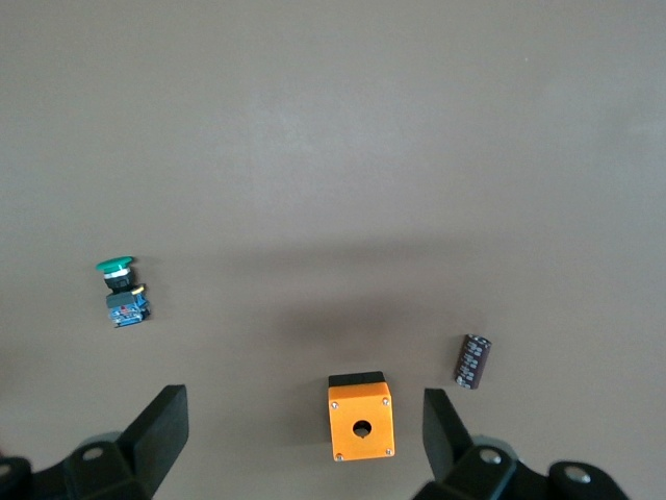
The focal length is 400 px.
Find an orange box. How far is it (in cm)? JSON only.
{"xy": [359, 396], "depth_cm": 46.4}
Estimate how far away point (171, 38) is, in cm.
44.8
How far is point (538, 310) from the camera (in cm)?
51.4
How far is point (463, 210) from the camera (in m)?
0.490
